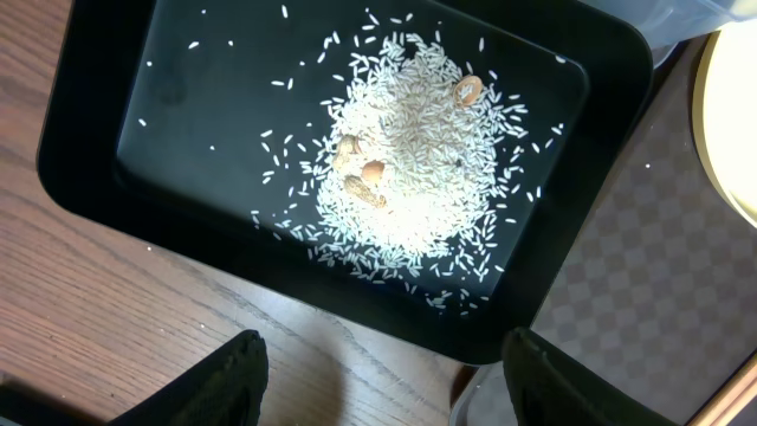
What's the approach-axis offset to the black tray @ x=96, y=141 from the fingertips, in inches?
5.6
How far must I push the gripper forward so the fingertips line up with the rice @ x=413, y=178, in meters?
0.139
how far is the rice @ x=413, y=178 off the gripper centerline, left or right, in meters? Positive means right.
0.019
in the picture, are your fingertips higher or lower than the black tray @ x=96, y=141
lower
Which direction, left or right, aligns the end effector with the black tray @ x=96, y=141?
left
